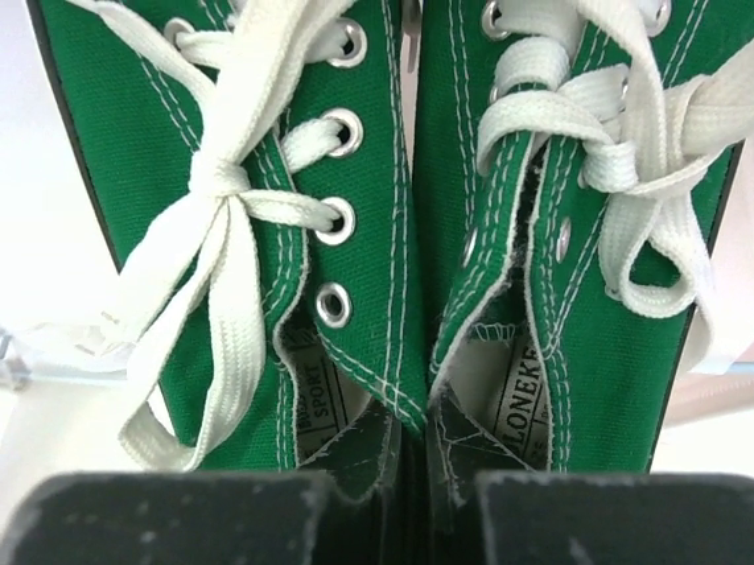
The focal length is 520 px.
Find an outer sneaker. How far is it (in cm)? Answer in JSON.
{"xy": [268, 293], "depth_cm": 10.2}
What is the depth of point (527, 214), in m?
0.098
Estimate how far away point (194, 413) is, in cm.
12.0
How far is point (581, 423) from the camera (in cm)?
11.9
